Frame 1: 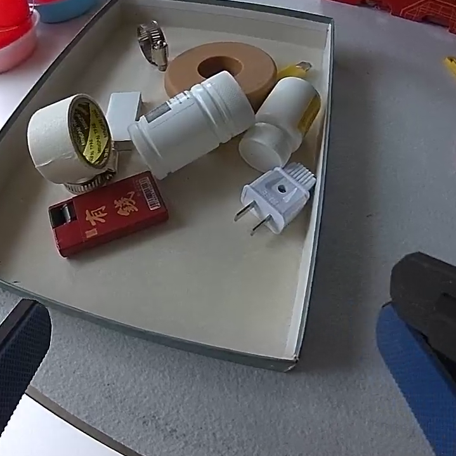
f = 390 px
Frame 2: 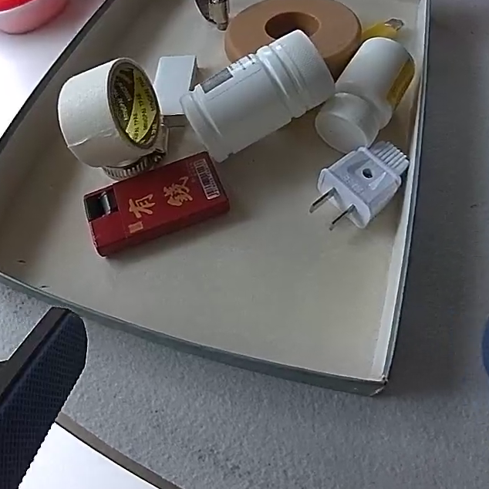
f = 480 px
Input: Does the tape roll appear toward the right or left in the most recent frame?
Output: Left
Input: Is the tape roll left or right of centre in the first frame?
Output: Left
